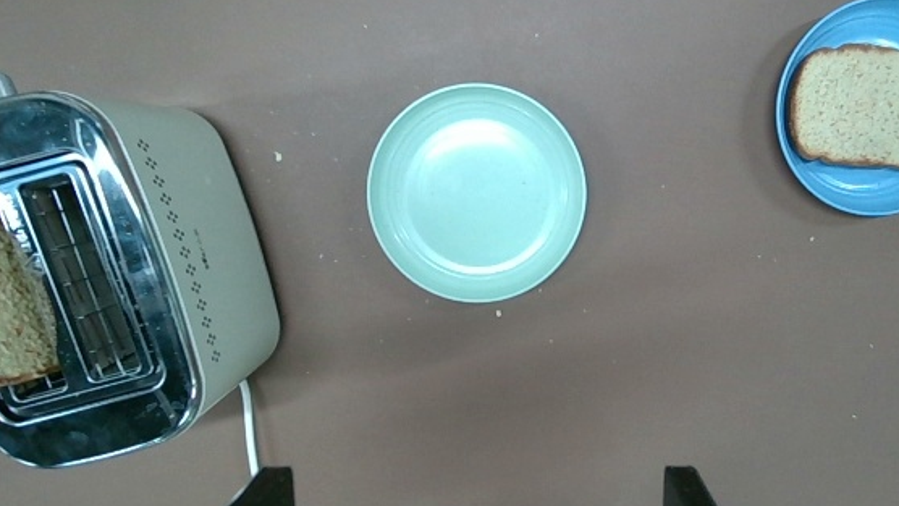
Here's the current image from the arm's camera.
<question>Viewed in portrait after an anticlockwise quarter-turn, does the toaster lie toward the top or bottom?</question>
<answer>Bottom</answer>
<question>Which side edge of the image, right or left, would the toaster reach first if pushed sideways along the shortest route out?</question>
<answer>Left</answer>
